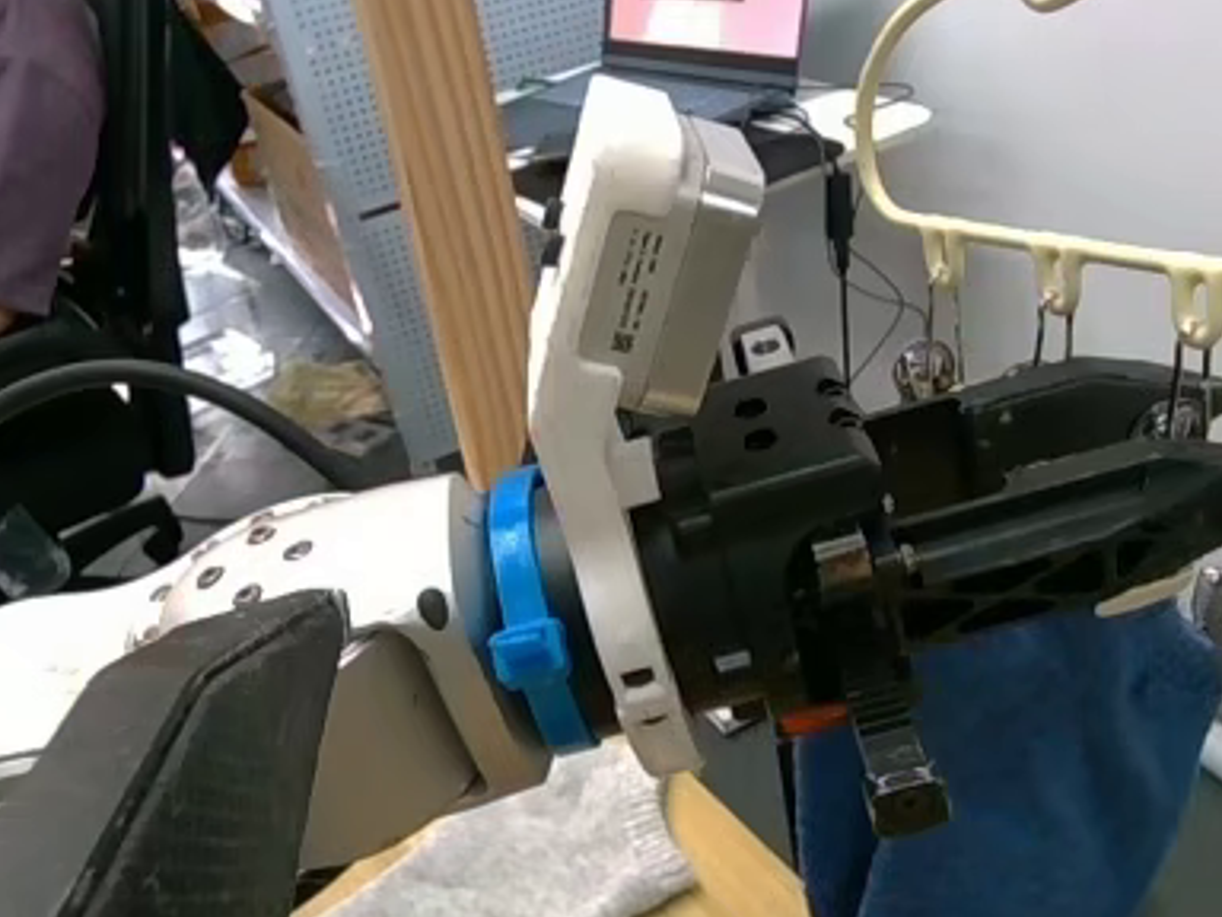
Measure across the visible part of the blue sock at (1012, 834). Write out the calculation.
True size ≈ 10.8 cm
Edges: (809, 896), (1190, 781)
Apparent size = √((1190 - 809)² + (896 - 781)²) = 398 px
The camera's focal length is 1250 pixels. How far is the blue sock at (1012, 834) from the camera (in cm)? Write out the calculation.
Depth = focal length × true size / apparent size = 1250 × 10.8 / 398 = 33.9 cm
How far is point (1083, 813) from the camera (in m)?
0.327
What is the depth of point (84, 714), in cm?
7.7
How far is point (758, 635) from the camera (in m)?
0.218
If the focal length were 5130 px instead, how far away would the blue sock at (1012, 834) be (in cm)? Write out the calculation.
Depth = focal length × true size / apparent size = 5130 × 10.8 / 398 = 139.2 cm
